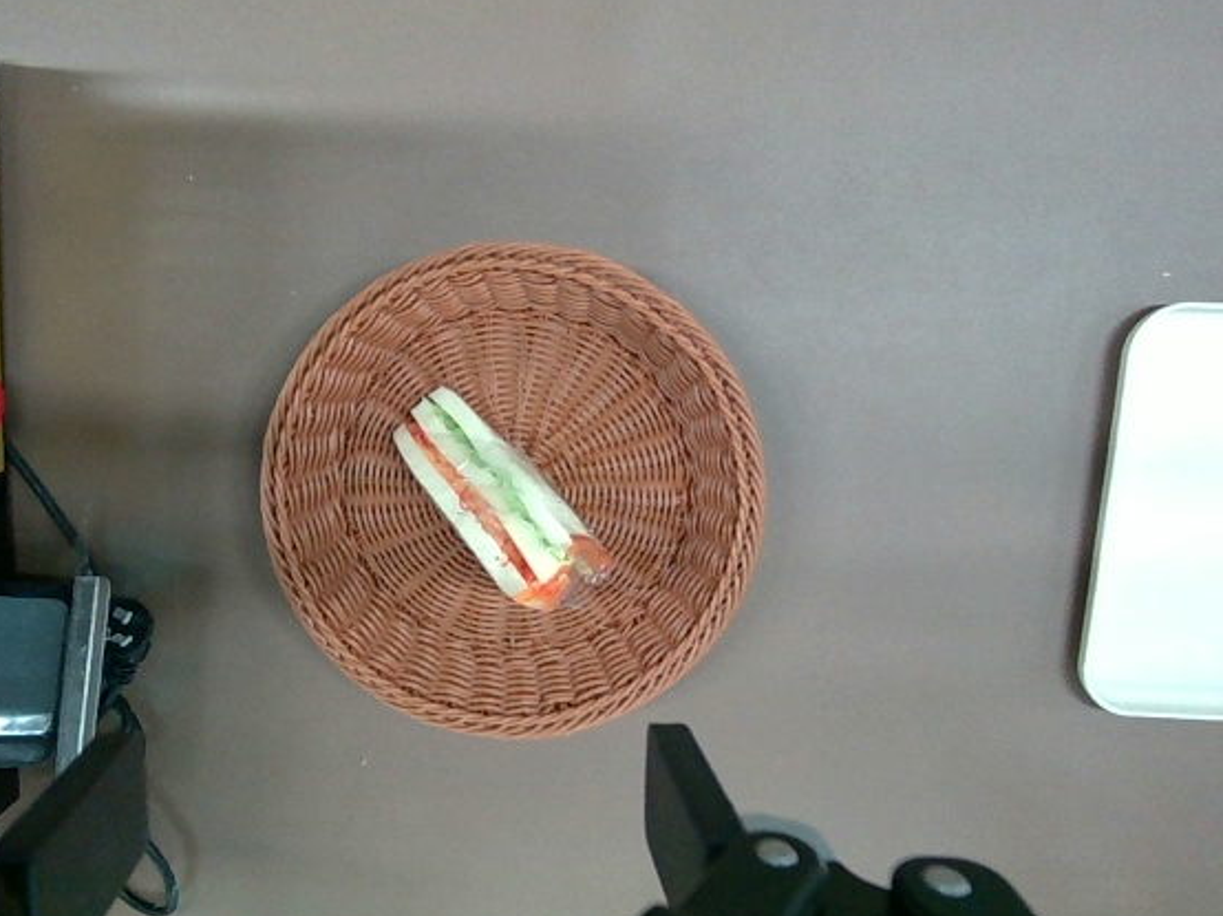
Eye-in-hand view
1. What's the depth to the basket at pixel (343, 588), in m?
0.532 m
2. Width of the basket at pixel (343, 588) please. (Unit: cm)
29.1 cm
